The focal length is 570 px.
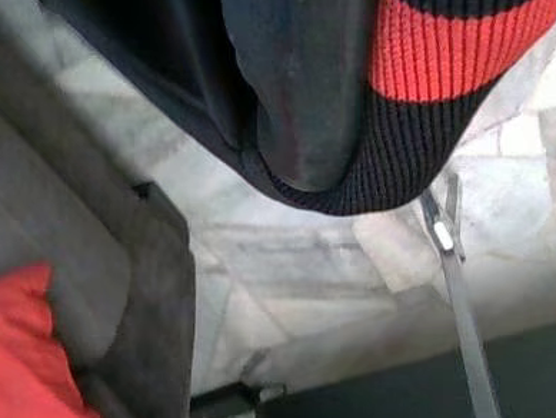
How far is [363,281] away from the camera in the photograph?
4.032 ft

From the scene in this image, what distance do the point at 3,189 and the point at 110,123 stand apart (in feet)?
1.08

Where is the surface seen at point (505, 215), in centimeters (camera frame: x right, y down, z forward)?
(45.7, 1.2, 109.2)

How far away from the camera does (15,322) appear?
2.024ft

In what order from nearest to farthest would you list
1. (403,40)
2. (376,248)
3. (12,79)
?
(403,40), (12,79), (376,248)

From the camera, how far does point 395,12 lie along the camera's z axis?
0.221 feet

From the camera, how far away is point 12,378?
594 mm

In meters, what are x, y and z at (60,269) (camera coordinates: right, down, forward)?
(-0.252, 0.071, 0.690)

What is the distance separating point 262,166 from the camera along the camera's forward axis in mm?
101

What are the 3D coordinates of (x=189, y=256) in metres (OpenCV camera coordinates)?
(-0.152, 0.084, 1.016)

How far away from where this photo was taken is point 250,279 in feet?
4.01

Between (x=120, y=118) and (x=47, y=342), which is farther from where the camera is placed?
(x=120, y=118)

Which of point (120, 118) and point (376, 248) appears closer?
point (120, 118)

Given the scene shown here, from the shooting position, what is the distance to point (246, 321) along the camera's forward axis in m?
1.32

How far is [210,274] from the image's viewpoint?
120.5cm

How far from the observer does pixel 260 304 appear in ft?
4.19

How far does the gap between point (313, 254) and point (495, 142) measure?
1.397ft

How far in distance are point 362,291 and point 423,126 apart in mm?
1211

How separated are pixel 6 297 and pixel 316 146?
2.062 feet

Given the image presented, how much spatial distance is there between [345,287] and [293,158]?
1.18 metres

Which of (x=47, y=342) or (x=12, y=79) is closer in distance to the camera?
(x=47, y=342)

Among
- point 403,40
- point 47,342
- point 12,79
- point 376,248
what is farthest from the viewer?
point 376,248

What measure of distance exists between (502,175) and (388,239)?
262mm
